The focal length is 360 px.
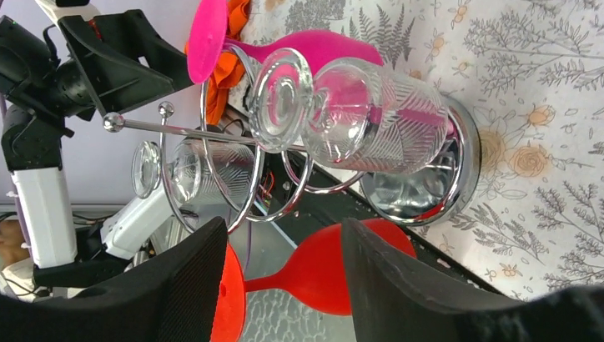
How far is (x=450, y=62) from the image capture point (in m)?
0.379

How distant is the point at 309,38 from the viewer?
324mm

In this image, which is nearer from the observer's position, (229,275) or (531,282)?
(229,275)

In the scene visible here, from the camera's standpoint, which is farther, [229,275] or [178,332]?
[229,275]

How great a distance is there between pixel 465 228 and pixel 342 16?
33.5cm

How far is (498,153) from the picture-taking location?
0.336 meters

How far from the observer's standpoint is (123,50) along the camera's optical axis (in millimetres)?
380

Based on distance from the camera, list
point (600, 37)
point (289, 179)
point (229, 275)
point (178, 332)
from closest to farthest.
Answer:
point (178, 332) → point (229, 275) → point (600, 37) → point (289, 179)

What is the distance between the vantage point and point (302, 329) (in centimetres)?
54.7

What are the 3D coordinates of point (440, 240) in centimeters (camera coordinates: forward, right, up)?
(37.8, 14.2, -7.2)

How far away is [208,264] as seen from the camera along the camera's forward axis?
0.110m

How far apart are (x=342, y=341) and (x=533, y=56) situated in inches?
15.37

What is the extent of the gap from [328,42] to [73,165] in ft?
2.261

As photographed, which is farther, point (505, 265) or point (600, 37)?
point (505, 265)

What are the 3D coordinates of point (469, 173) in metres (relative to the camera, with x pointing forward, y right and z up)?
(0.349, 0.159, -0.002)

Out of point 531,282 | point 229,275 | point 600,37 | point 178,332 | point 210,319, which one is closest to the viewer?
point 178,332

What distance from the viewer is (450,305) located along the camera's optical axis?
56mm

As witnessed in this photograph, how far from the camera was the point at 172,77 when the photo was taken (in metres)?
0.391

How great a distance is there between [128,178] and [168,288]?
856mm

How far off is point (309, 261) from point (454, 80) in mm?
239

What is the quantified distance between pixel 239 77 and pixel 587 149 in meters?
0.615

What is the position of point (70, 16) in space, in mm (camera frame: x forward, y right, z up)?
(325, -217, 145)

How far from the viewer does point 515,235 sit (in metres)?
0.321
